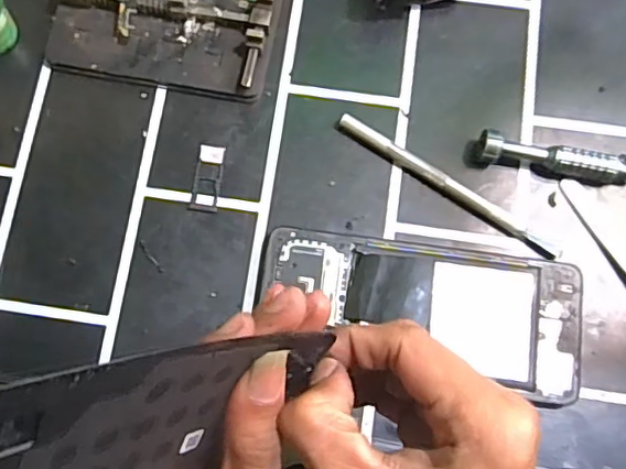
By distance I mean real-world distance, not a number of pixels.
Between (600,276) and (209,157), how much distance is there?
22.1 cm

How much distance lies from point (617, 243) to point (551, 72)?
10.6 cm

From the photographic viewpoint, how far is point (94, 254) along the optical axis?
0.34 meters

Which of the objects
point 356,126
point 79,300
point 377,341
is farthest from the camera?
point 356,126

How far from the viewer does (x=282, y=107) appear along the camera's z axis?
14.76 inches

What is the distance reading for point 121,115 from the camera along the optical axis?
365mm

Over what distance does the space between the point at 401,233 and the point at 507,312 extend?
2.69 inches

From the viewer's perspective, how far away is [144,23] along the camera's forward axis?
374 millimetres

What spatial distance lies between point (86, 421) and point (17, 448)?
19 millimetres

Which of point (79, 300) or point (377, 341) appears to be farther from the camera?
point (79, 300)

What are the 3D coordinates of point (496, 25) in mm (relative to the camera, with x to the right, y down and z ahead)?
(108, -124, 403)

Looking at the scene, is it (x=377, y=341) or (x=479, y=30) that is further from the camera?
(x=479, y=30)

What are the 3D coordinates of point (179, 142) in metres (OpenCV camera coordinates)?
(-0.078, -0.052, 0.364)

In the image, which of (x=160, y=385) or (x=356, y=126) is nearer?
(x=160, y=385)

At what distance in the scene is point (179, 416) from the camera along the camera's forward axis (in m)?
0.19

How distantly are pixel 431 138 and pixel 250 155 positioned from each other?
0.10m

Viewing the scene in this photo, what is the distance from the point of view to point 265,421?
204mm

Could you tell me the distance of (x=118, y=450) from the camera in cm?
17.4

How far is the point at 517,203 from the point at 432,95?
0.08 metres

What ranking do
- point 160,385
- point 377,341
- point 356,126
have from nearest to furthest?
point 160,385, point 377,341, point 356,126

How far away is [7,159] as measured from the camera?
1.149ft

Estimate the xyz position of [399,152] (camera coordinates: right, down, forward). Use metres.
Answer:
(0.046, -0.045, 0.363)

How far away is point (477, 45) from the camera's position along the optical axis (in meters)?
0.40
